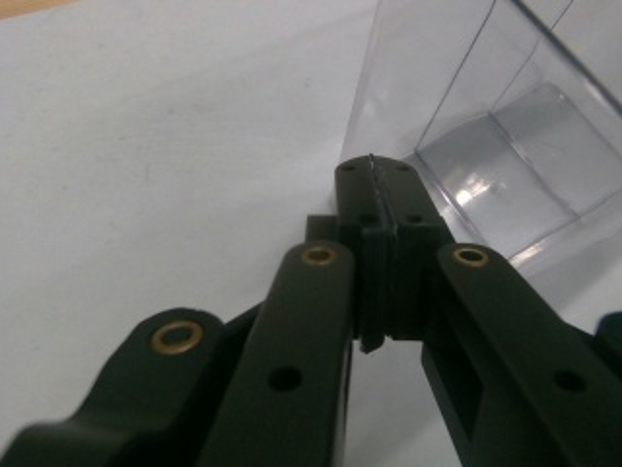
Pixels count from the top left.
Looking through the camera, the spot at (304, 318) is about 2.6 inches away.
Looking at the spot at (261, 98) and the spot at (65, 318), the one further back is the spot at (261, 98).
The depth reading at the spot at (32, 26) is 6.9 inches.
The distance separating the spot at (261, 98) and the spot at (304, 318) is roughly 4.9 inches.
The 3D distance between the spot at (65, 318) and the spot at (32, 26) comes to 4.8 inches.
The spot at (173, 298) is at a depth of 5.3 inches.
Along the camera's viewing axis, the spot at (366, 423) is 4.9 inches out.
